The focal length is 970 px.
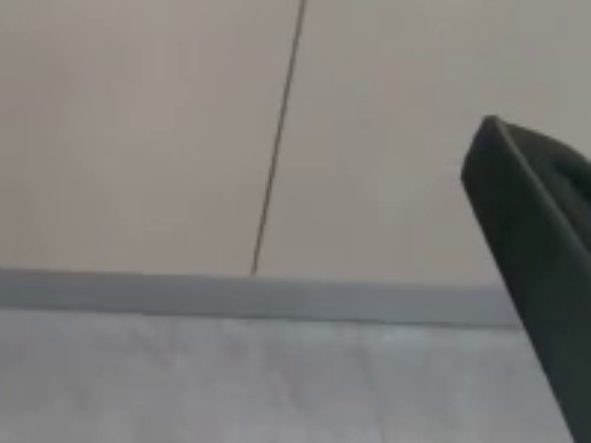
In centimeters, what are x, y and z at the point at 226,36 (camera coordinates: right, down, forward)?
(-5.2, -12.9, 68.0)

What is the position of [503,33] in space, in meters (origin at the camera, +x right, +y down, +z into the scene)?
(0.137, -0.130, 0.714)

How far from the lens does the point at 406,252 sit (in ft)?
2.781

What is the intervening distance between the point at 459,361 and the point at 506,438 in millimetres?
83

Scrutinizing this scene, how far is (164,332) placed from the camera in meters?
0.916

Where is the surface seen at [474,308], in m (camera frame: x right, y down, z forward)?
(0.162, 0.085, 0.989)

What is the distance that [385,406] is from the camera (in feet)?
3.018

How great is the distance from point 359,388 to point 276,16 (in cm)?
39.7

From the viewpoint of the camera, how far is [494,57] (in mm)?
726

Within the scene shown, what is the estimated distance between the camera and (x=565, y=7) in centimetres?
70.8

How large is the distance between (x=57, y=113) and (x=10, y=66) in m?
0.054

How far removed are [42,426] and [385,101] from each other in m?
0.404

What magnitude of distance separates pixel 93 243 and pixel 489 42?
0.343m

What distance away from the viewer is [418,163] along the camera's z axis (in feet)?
2.576

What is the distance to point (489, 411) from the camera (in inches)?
36.96

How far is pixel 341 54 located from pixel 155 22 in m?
0.136

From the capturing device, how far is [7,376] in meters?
0.848

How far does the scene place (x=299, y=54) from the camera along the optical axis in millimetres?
700
